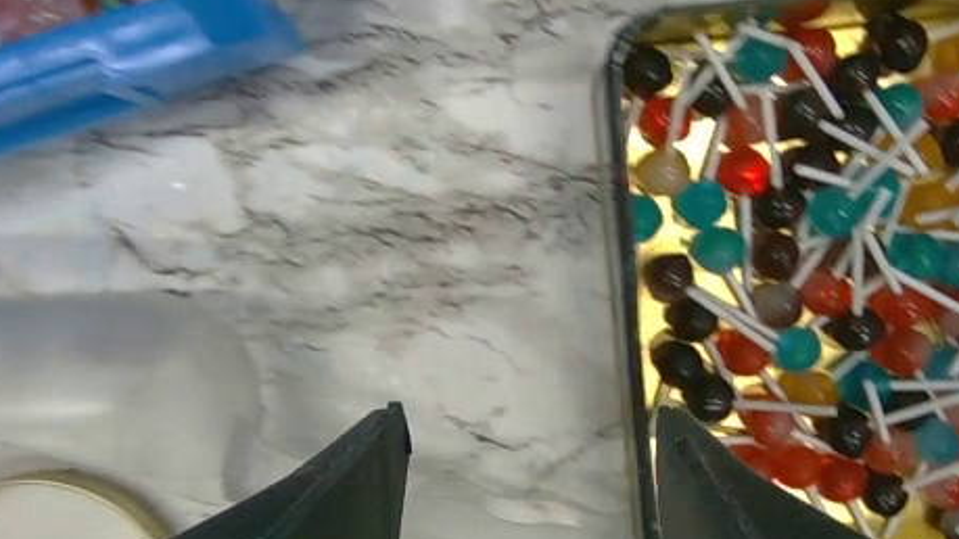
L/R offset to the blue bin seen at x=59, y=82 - 4.3 inches left
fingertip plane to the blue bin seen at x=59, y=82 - 3.2 inches
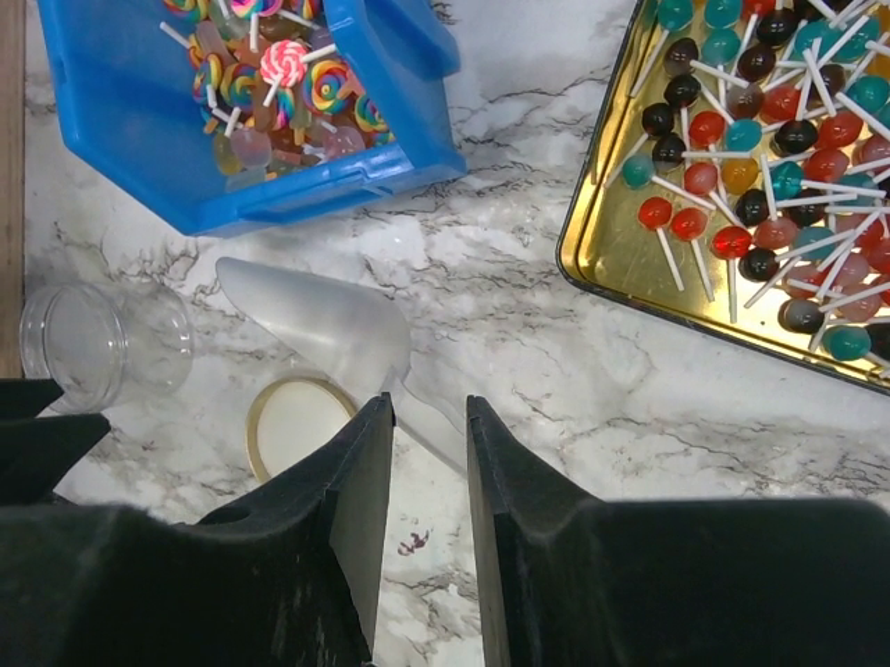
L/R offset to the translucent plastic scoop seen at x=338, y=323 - 1.9 inches left
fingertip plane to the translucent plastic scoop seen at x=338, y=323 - 3.9 inches
